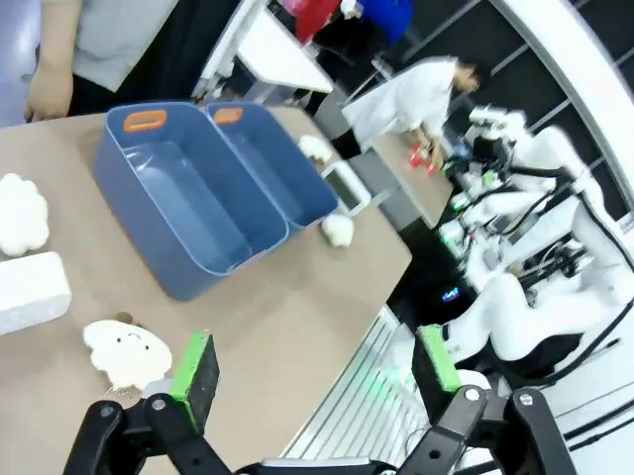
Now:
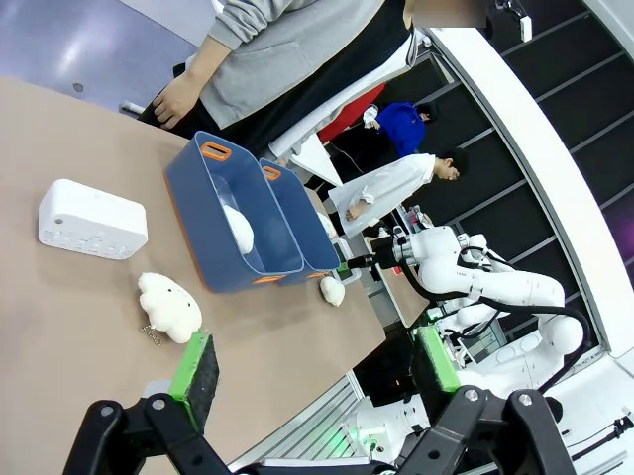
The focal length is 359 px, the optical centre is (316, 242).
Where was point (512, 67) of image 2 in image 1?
out of view
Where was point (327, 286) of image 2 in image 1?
[331, 228]
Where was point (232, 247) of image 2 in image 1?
[182, 253]
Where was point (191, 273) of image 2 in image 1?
[152, 287]
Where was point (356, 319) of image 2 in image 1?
[372, 250]
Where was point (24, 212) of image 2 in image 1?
out of view
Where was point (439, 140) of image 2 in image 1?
[428, 17]
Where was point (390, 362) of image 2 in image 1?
[423, 263]
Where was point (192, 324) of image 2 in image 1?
[159, 367]
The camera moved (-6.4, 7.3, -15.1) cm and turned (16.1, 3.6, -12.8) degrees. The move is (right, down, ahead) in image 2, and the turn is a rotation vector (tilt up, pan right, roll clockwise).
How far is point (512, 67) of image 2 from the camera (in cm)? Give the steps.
In image 1: out of view, so can't triangulate
Estimated depth ~ 358.8 cm
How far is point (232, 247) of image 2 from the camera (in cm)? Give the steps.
In image 1: (182, 253)
Lens distortion: too large to triangulate
Estimated depth ~ 51.8 cm
